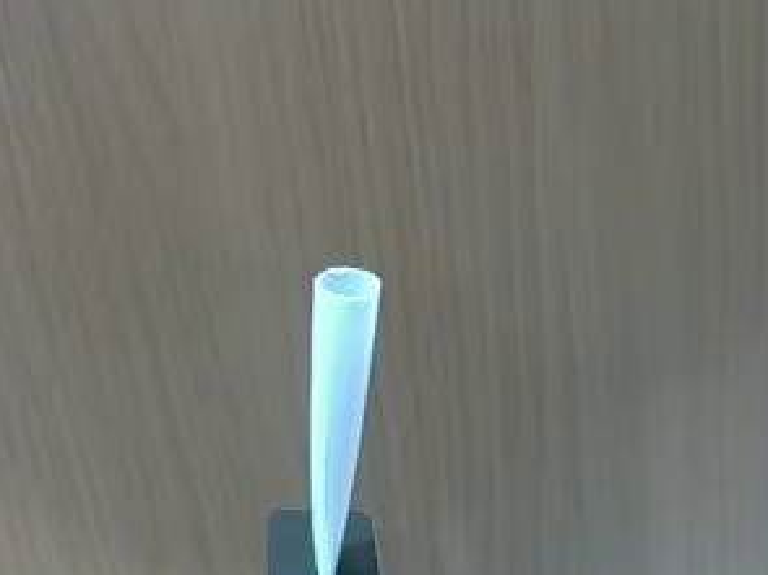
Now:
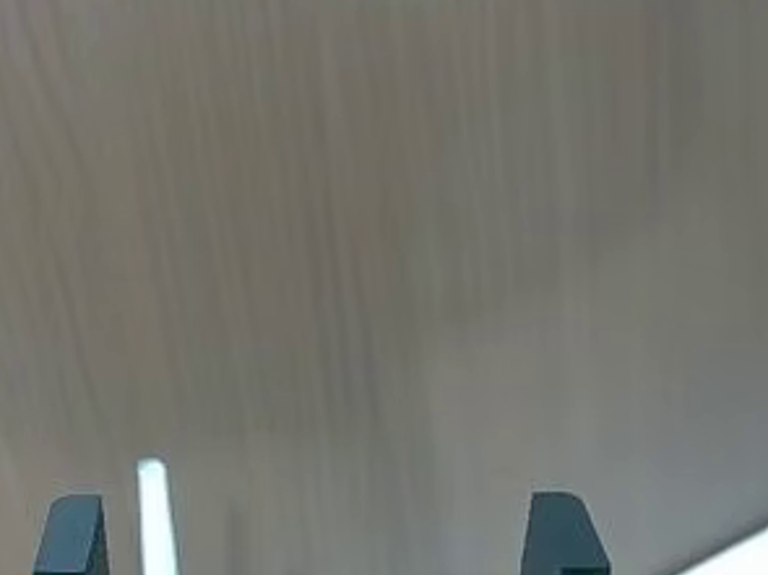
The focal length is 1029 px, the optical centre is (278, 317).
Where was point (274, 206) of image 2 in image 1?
[444, 194]
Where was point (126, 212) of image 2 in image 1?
[231, 202]
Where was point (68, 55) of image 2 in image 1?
out of view
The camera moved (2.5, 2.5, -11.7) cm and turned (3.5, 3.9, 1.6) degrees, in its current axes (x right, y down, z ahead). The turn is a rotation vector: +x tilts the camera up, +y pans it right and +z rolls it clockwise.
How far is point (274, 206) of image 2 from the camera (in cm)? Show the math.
In image 1: (444, 194)
Lens distortion: small
With the camera's turn undone = (444, 194) rotated by (-3.5, -3.9, -1.6) degrees = (370, 255)
Disparity in x = 370 - 274 = 96 px
Pixels from centre = 370 - 278 = 92 px
Depth = (focal length * move right - pixels from centre * move ahead) / disparity = (1029 * 2.5 - 92 * (-11.7)) / 96 = (2572.5 - (-1076.4)) / 96 = 3648.9 / 96 = 38.0 cm
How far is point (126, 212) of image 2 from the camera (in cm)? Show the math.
In image 1: (231, 202)
Lens distortion: small
With the camera's turn undone = (231, 202) rotated by (-3.5, -3.9, -1.6) degrees = (159, 267)
Disparity in y = 267 - 212 = 55 px
Pixels from centre = 267 - 317 = -50 px
Depth = (focal length * move down - pixels from centre * move ahead) / disparity = (1029 * 2.5 - (-50) * (-11.7)) / 55 = (2572.5 - 585) / 55 = 1987.5 / 55 = 36.1 cm
